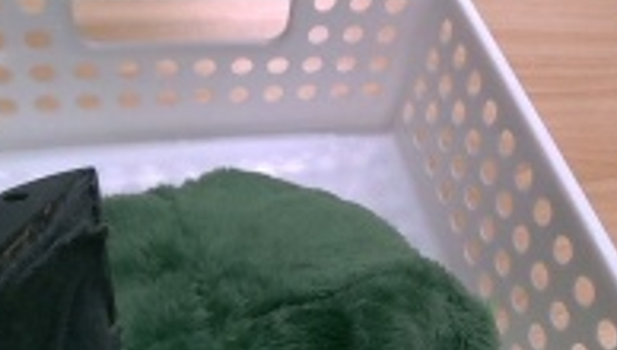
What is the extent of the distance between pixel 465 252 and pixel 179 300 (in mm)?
129

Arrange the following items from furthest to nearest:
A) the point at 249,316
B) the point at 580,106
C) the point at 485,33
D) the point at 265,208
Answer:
the point at 580,106 > the point at 485,33 > the point at 265,208 > the point at 249,316

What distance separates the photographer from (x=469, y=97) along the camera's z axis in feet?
0.861

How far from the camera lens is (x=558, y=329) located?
0.218 metres

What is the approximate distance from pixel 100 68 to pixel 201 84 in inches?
1.55

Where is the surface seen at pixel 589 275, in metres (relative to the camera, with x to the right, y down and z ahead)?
(0.086, 0.031, 0.203)

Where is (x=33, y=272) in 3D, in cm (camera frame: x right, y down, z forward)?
(-2.9, 1.0, 7.5)

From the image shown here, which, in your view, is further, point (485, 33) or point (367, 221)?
point (485, 33)

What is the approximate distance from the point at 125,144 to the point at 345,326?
6.12 inches

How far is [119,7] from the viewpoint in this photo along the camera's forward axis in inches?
13.28

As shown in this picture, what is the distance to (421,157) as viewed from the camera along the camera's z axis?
300 millimetres

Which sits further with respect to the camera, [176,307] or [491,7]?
[491,7]

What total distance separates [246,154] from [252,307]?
0.430ft

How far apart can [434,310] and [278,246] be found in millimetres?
48

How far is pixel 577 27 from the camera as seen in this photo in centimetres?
42.0

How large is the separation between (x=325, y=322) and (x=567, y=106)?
0.246 meters

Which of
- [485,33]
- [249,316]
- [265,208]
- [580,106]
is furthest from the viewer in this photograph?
[580,106]

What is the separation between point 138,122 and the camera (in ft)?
0.965

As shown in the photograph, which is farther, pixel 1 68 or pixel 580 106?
pixel 580 106

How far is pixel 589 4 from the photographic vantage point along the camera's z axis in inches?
17.27

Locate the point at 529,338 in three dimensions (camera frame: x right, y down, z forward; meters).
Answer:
(0.077, 0.057, 0.234)

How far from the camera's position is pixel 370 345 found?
0.178 m

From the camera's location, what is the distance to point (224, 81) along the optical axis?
11.36 inches
